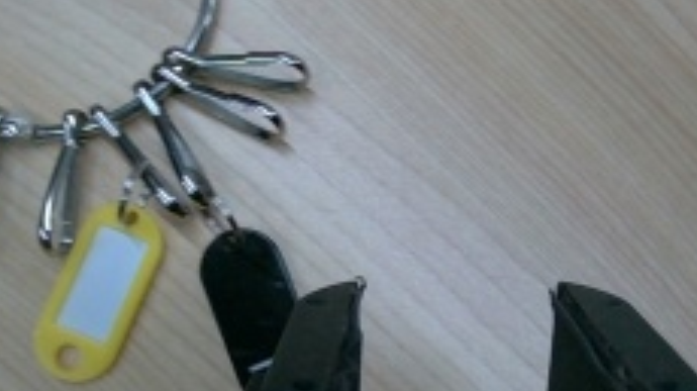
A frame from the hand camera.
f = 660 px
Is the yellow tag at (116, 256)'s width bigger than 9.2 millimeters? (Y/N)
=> Y.
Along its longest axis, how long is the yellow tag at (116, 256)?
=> About 47 millimeters.
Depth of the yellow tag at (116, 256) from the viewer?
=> About 168 millimeters.
